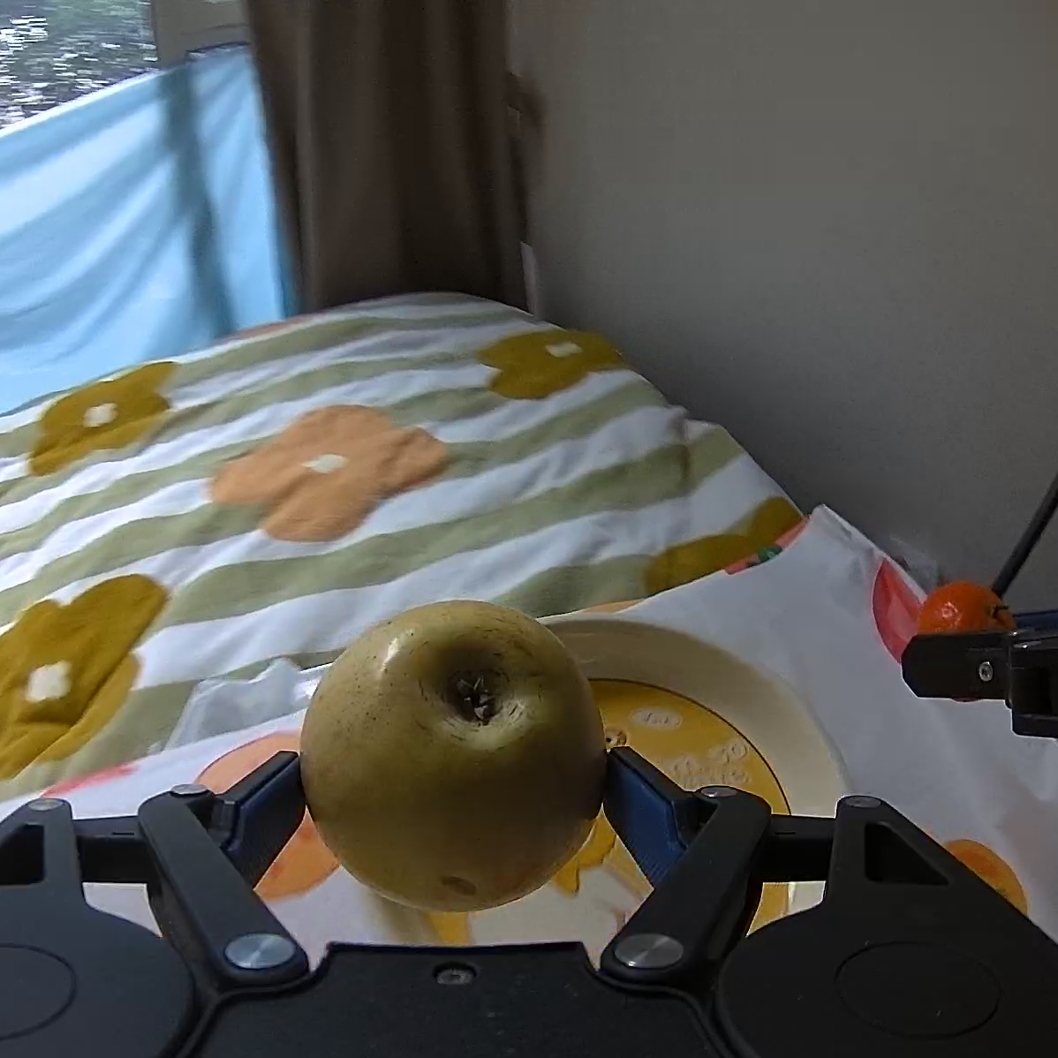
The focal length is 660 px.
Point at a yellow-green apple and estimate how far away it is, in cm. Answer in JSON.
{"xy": [451, 751], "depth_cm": 11.4}
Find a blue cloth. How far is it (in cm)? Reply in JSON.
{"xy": [26, 230], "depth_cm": 97.7}
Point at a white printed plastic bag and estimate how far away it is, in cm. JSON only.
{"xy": [847, 575], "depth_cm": 33.6}
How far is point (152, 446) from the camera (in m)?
0.858
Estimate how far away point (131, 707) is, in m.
0.522
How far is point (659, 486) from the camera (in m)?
0.708
